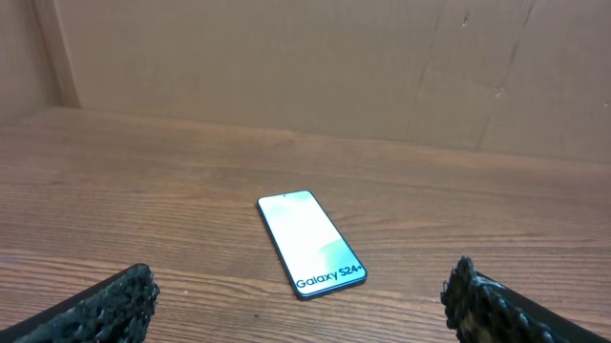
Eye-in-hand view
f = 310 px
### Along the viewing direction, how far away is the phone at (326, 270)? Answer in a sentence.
The z-distance from the camera to the phone at (326, 270) is 30.7cm.

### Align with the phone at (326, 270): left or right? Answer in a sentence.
To center on the phone at (326, 270), the arm must translate right.

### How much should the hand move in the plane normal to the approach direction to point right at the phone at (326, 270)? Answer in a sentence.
It's 2.0cm to the right and 15.1cm down in the gripper's frame.

